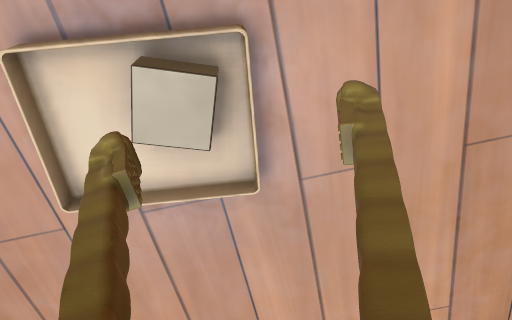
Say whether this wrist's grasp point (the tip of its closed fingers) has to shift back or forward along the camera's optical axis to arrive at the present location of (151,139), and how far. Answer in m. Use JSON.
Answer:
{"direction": "forward", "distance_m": 0.141}

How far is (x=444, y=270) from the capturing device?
47.2 centimetres

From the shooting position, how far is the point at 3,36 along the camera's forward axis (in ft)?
0.996

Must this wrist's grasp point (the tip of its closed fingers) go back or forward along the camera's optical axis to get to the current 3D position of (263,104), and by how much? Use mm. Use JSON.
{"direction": "forward", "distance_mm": 175}

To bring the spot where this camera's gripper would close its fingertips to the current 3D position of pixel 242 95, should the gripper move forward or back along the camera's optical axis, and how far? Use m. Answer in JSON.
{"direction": "forward", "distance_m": 0.164}

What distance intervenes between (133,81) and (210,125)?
72mm

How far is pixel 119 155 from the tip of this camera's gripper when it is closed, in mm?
54

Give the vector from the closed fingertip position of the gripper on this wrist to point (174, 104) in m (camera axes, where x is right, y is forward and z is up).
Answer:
(-0.059, 0.128, 0.032)

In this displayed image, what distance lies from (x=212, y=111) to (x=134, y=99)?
6.5 cm

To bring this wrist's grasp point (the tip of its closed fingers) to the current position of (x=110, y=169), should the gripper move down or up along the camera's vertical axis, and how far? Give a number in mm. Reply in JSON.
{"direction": "down", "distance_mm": 18}

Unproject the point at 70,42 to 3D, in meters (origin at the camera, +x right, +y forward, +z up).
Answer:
(-0.149, 0.287, 0.094)

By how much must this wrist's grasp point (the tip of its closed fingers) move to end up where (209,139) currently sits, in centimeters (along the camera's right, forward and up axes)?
(-3.2, 14.5, 0.3)

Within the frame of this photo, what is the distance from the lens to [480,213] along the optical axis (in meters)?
0.431

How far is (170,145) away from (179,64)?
0.232ft

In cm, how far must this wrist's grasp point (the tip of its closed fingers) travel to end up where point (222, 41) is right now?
16.7

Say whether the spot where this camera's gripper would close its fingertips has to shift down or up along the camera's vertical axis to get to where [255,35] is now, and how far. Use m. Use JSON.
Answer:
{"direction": "up", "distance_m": 0.096}

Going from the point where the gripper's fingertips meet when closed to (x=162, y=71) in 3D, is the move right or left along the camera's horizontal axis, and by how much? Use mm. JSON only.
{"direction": "left", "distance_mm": 65}

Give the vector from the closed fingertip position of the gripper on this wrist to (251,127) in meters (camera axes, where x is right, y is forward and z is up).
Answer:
(0.005, 0.177, 0.017)

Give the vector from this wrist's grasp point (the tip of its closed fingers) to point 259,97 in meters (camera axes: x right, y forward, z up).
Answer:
(0.013, 0.171, 0.046)

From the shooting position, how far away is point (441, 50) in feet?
1.096
